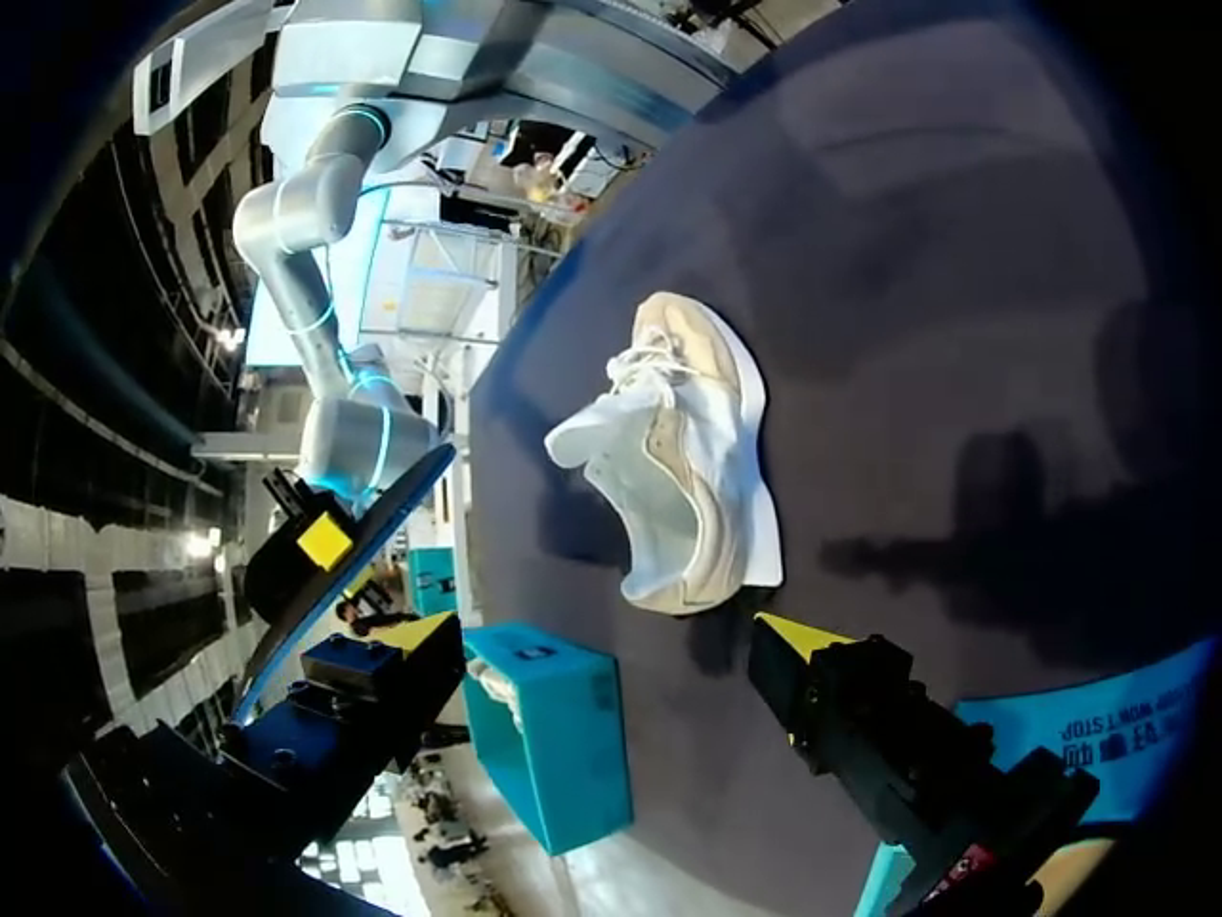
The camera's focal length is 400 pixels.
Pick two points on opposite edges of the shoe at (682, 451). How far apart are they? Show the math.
Actual span ~ 14.6 cm
Edge pixels: (602, 494), (761, 409)
Span in the image = sqrt((761 - 602)**2 + (494 - 409)**2) = 180 px
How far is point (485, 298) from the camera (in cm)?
340.8
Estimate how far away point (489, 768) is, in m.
0.608
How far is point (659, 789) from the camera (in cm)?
39.3
